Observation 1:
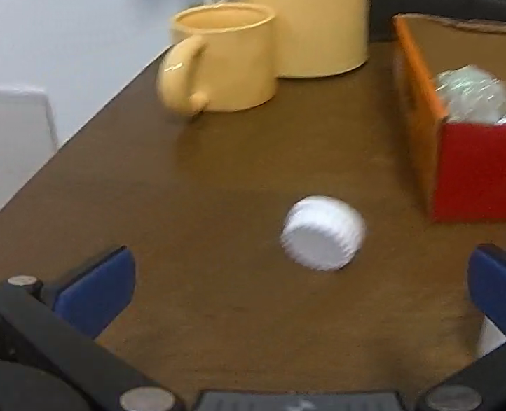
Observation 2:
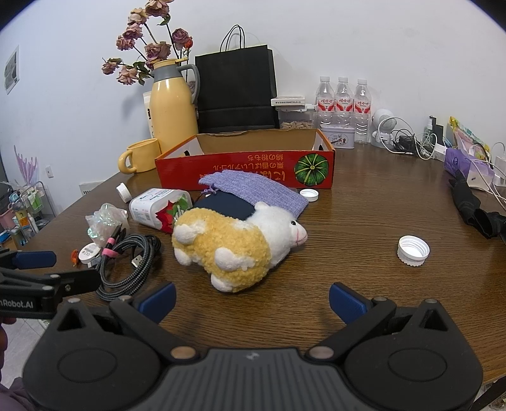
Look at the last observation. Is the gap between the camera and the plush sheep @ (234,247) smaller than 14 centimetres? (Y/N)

N

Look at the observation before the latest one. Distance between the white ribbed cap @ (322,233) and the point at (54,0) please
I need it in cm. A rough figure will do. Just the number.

77

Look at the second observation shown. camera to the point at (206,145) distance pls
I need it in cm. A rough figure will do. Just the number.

61

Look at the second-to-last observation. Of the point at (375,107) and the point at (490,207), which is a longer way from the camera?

point at (375,107)

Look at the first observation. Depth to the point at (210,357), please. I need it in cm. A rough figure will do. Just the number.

24

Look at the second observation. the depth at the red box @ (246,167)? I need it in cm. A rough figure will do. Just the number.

39

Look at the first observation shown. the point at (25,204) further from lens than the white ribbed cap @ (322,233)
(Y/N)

Y

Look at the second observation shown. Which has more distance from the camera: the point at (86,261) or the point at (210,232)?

point at (86,261)

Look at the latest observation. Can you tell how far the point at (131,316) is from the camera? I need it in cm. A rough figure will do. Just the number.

7

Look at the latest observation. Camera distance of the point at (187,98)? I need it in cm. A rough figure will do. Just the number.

58

